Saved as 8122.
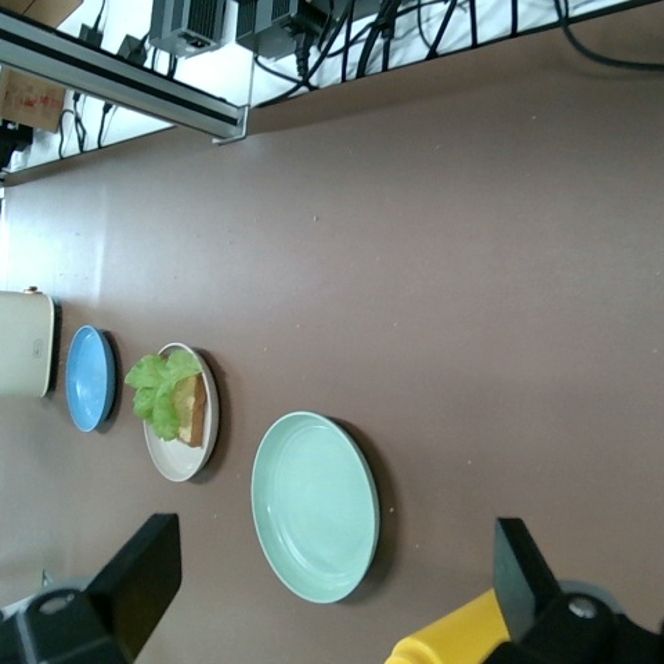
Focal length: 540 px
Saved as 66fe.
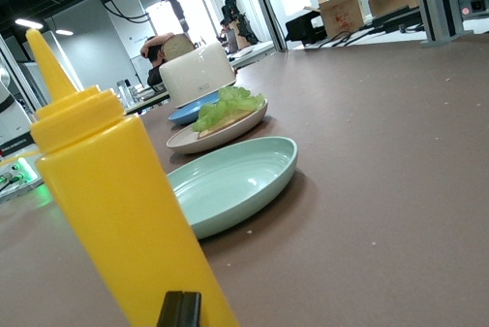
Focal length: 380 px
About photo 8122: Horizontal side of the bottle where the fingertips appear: left
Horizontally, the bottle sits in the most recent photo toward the left.
